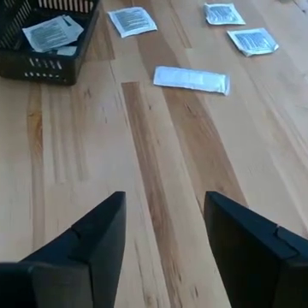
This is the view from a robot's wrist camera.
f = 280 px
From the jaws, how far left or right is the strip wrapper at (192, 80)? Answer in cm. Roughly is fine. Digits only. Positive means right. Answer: 5
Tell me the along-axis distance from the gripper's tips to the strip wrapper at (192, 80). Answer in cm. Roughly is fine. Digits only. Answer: 24
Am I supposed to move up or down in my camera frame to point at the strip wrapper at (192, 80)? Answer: up
